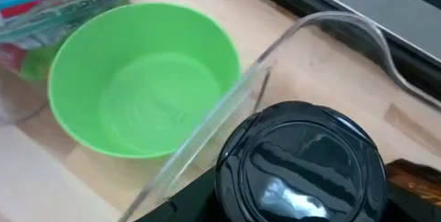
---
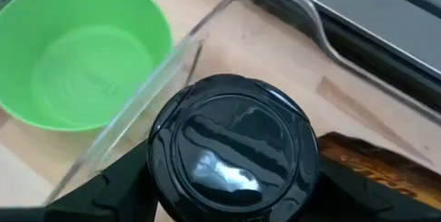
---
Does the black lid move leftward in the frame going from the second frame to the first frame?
no

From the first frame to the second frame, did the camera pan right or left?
right

